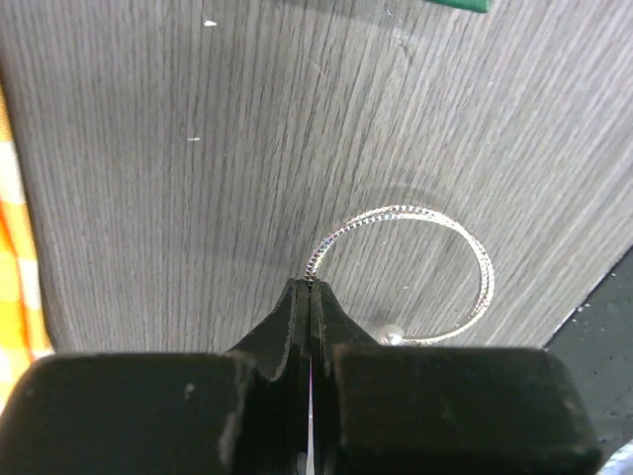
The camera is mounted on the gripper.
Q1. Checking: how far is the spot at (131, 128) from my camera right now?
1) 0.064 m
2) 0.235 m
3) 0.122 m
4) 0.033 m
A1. 3)

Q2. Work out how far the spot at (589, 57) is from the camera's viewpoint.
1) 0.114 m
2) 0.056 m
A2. 1)

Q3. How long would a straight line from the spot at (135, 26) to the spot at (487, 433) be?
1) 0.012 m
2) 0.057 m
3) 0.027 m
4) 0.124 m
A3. 4)

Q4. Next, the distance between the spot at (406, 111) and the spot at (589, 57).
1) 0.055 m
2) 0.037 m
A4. 1)

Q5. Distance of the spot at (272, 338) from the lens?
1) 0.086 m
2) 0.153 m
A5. 1)

